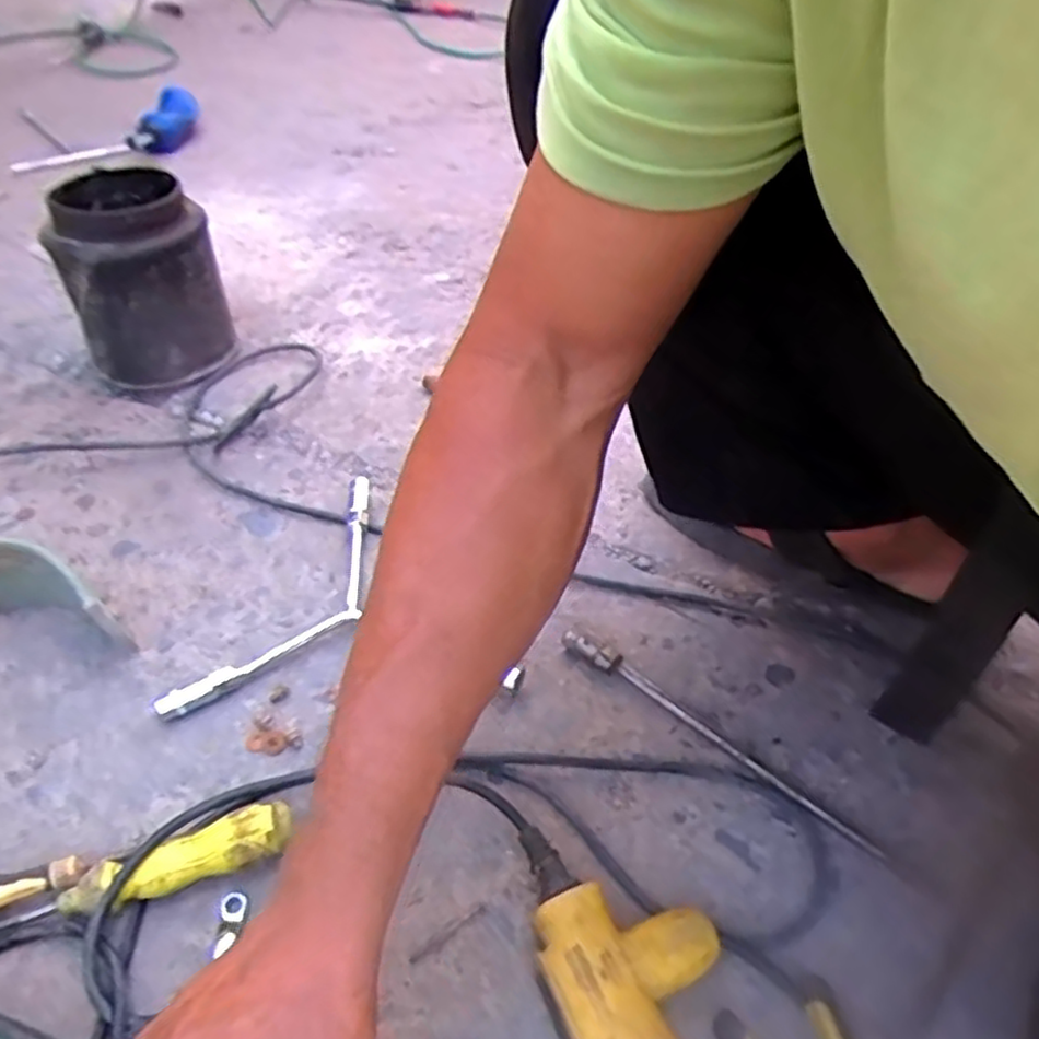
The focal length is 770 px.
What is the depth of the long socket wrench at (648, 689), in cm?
49.2
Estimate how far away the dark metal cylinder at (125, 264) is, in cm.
74.4
